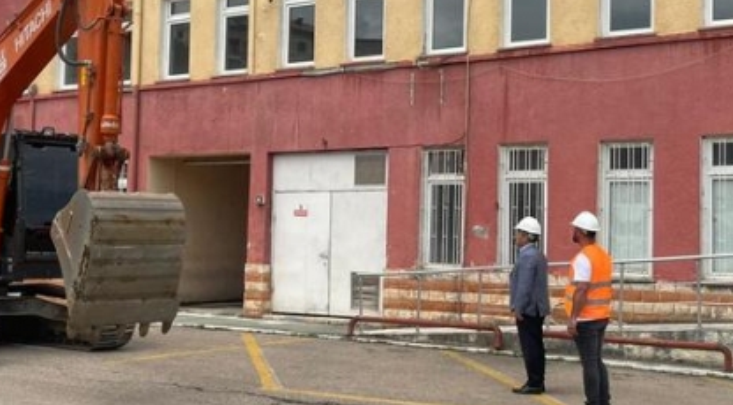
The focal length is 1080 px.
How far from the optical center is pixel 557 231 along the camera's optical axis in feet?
56.3

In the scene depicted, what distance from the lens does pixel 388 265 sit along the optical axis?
18.9 m

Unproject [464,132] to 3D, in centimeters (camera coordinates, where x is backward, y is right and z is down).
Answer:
(-1812, 162, -116)

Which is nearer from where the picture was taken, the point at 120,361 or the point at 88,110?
the point at 88,110

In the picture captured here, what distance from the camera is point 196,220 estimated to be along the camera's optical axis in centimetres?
2285

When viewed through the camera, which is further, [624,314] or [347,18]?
[347,18]

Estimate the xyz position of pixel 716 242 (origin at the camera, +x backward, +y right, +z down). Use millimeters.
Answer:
(-16064, 5055, 571)

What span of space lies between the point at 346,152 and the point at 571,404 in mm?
9353

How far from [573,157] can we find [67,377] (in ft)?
29.0

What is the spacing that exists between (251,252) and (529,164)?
5865 millimetres

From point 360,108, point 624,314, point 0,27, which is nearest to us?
point 624,314

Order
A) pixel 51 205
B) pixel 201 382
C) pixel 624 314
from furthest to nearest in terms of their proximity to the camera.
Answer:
pixel 624 314 → pixel 51 205 → pixel 201 382

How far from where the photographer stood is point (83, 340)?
1400 centimetres

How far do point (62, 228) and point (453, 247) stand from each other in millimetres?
9527

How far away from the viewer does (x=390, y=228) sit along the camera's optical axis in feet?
62.1

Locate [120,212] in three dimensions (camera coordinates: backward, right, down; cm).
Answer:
(-967, -223, 9)

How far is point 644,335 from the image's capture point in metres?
14.9

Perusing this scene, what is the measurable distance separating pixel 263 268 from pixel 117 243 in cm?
1085

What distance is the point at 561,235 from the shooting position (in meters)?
17.1

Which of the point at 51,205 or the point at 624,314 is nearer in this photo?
the point at 51,205

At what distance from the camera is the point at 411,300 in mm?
18455

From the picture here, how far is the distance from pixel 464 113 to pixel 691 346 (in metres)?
6.22

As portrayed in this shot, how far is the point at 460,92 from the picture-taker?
18.2 m
